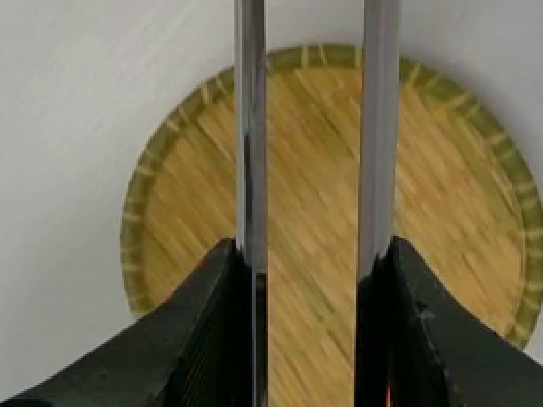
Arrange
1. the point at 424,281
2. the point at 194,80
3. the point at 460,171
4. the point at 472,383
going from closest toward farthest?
1. the point at 472,383
2. the point at 424,281
3. the point at 460,171
4. the point at 194,80

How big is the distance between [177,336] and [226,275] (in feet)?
0.080

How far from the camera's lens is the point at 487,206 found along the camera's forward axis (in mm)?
323

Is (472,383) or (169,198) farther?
(169,198)

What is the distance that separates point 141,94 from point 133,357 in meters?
0.269

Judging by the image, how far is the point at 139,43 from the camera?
1.129 feet

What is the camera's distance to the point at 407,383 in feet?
0.305

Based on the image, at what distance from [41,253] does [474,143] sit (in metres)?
0.202

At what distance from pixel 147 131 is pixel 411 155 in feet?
0.380

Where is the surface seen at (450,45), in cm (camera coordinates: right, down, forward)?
(7.4, -6.5, 32.3)

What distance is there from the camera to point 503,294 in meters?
0.332

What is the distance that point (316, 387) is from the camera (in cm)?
35.8

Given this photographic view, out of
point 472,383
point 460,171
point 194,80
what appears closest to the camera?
point 472,383

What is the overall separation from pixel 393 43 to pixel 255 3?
0.061 metres

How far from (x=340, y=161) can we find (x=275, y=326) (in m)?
0.080

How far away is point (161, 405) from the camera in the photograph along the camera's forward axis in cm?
7.8

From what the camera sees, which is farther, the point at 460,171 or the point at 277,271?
the point at 277,271

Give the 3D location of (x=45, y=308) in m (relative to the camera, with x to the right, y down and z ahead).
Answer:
(-0.104, 0.048, 0.383)

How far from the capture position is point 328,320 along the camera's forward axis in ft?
1.158

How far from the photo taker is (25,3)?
347mm

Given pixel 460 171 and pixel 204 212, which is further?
pixel 204 212

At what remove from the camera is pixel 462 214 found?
1.078ft

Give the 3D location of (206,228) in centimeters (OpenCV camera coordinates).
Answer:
(-2.7, 1.0, 34.7)
